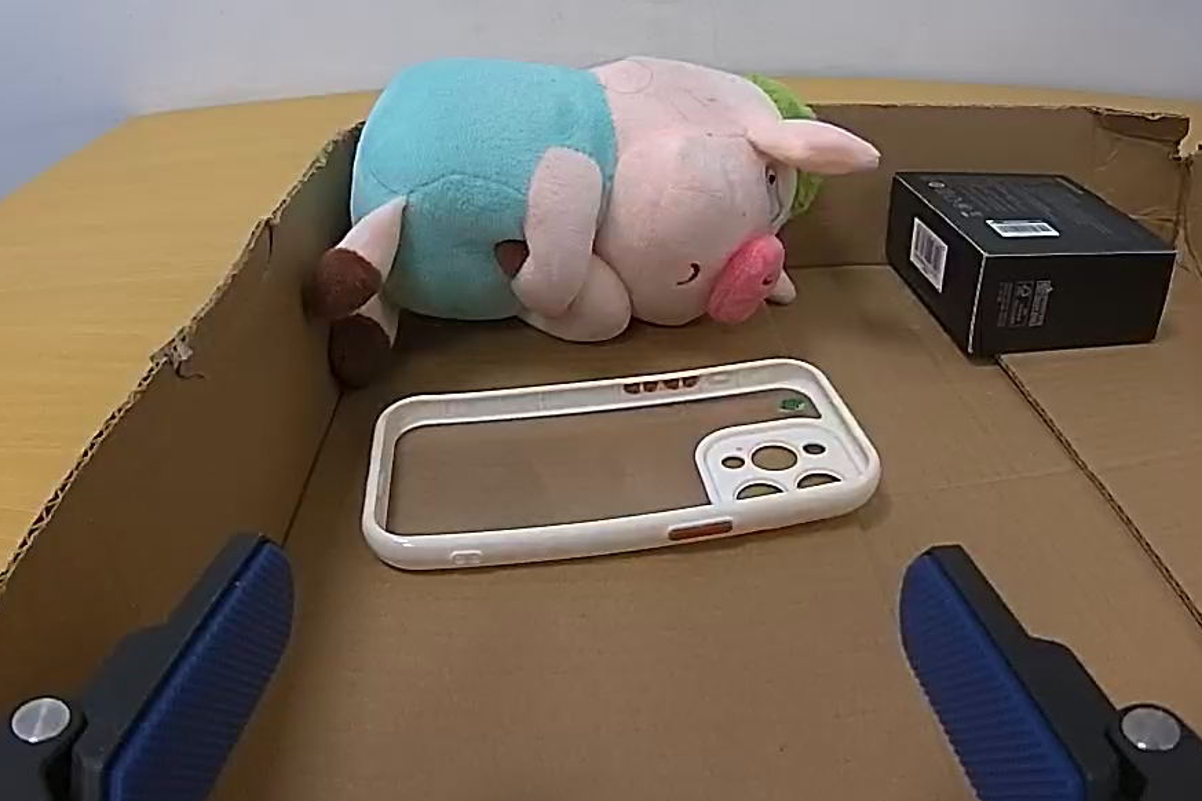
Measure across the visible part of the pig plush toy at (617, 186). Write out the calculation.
Real size ~ 17.8 cm
Opposite edges: (351, 230), (869, 145)
Apparent size = sqrt((869 - 351)**2 + (230 - 145)**2) = 525 px
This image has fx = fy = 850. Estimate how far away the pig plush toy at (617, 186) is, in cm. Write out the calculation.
Depth = focal length * real size / apparent size = 850 * 17.8 / 525 = 28.8 cm
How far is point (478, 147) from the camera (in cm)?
27.2
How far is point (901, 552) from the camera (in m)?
0.219
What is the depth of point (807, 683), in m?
0.181
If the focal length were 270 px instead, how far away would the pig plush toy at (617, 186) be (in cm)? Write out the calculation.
Depth = focal length * real size / apparent size = 270 * 17.8 / 525 = 9.2 cm
